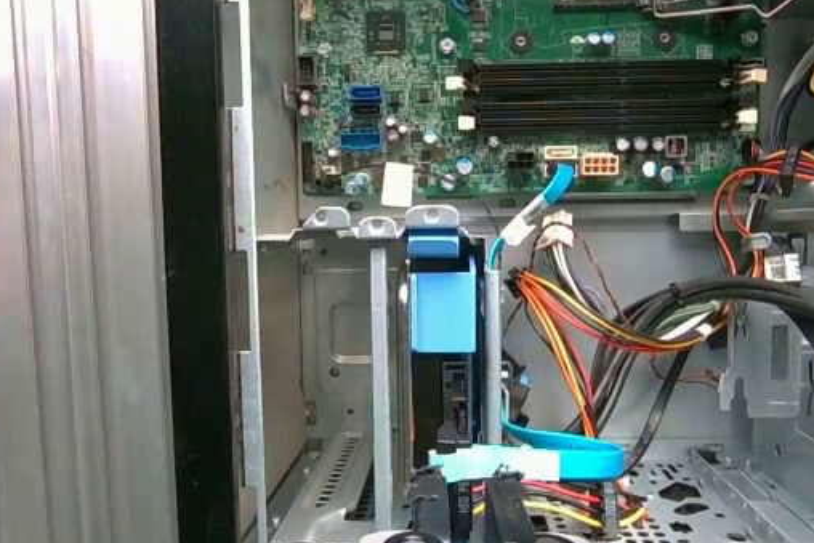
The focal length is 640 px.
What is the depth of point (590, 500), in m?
0.212
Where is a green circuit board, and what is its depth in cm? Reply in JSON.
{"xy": [388, 28], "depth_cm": 34.4}
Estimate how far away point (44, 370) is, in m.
0.390
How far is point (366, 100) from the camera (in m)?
0.346
